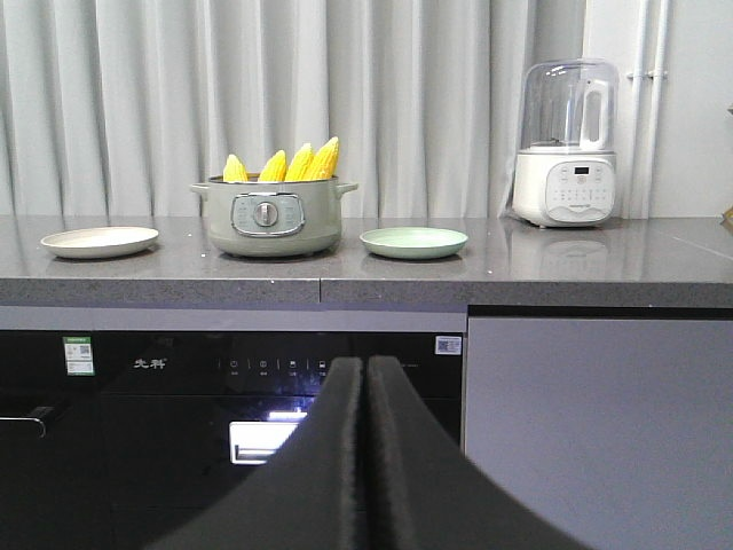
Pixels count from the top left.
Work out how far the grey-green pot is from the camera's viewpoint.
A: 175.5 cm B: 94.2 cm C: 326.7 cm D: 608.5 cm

B

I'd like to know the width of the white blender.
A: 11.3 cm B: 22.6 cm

B

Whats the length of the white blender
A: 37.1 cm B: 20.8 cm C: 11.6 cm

A

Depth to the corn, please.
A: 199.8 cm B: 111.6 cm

B

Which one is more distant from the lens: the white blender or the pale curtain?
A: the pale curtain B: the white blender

A

